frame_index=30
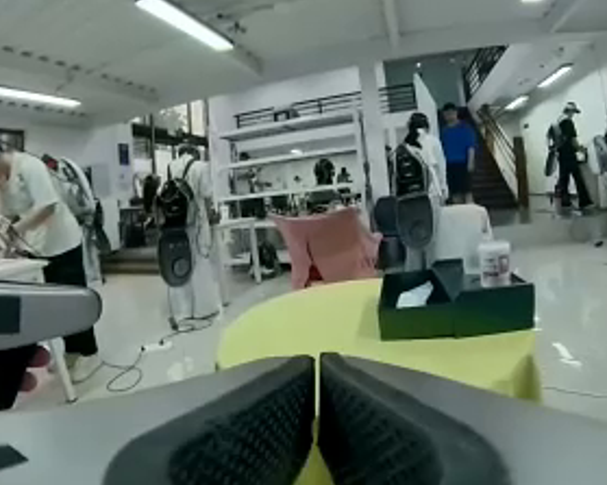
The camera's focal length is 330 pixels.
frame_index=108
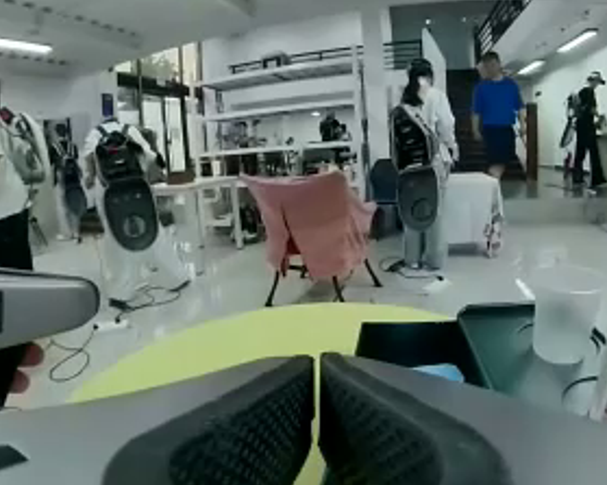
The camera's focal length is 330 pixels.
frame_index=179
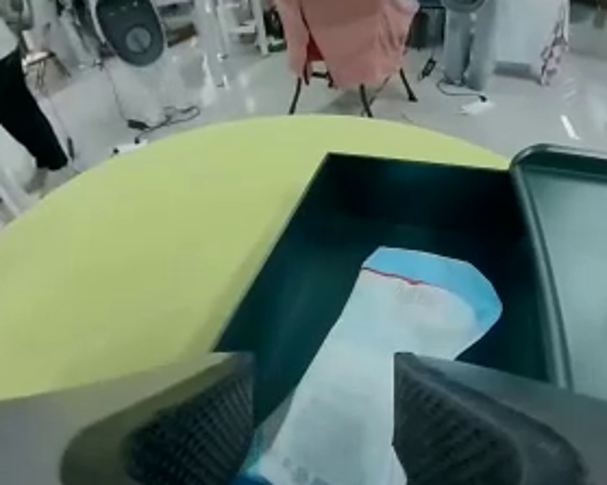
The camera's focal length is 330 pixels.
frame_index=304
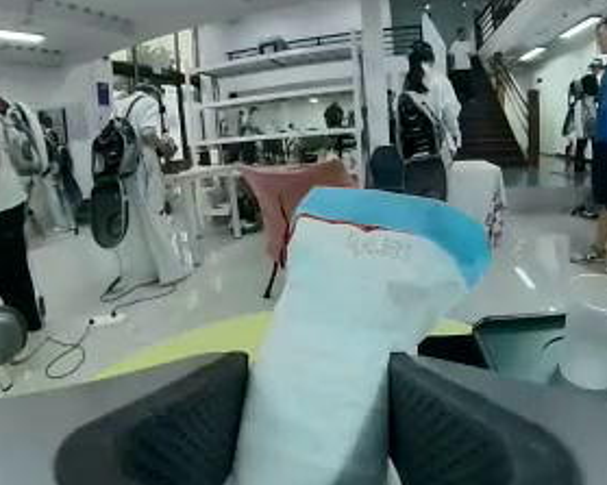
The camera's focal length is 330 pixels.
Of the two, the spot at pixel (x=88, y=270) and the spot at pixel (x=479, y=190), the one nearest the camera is the spot at pixel (x=479, y=190).
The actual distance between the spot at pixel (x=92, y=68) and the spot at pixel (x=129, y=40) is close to 1.51 metres.
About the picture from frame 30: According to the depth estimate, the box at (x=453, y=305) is 0.53 metres from the camera.
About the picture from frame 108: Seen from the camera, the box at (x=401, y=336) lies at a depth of 0.39 metres.
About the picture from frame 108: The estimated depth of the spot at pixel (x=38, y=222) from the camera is 4.29 metres.
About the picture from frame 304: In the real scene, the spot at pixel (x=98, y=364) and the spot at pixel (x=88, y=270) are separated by 1.65 metres, point to point.
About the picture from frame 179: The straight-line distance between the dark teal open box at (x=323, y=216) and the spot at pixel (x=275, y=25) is 3.49 metres.
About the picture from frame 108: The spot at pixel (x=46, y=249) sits 4.02 metres from the camera.
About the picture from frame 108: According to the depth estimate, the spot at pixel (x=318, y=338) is 0.49 metres from the camera.
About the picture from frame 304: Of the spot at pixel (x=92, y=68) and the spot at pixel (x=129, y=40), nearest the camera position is the spot at pixel (x=129, y=40).
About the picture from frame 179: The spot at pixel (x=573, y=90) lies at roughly 1.88 metres from the camera.
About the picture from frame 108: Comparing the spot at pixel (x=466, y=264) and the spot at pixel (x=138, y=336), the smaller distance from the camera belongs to the spot at pixel (x=138, y=336).
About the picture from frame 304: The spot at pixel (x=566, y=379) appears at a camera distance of 0.23 metres.
